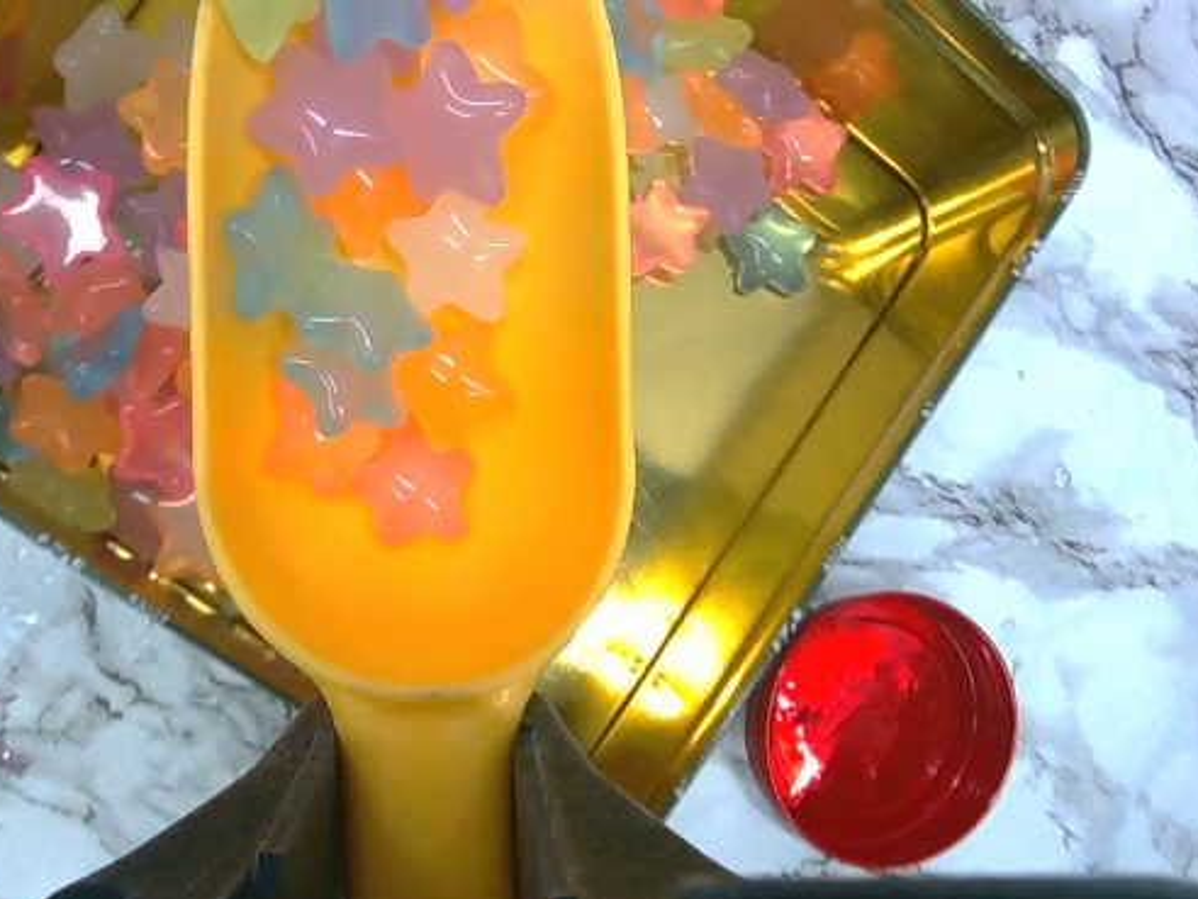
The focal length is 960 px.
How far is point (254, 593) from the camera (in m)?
0.124
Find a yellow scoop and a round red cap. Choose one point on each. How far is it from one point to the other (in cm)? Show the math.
Yellow scoop: pixel (424, 639), depth ≈ 12.4 cm
Round red cap: pixel (885, 717), depth ≈ 22.9 cm
Offset across the image ≈ 10.8 cm
Depth offset = 22.9 − 12.4 = 10.5 cm
Total distance = √(offset across the image² + depth offset²) = √(10.8² + 10.5²) = 15.1 cm
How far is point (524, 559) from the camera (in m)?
0.130
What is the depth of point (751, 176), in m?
0.208
